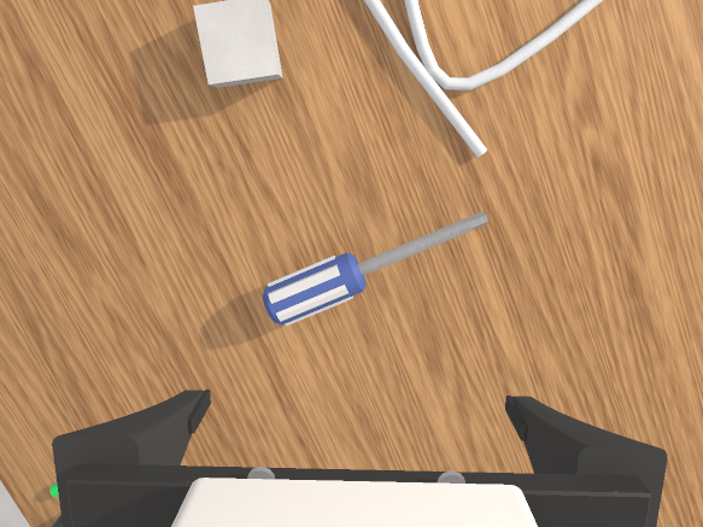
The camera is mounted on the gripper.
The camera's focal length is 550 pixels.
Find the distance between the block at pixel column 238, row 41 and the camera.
270 millimetres.
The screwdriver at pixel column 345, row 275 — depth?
296 millimetres.
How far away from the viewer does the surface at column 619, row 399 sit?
341 millimetres.
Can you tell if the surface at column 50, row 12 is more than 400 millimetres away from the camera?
No.
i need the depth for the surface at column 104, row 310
325 millimetres.
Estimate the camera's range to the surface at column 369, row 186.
308 millimetres.
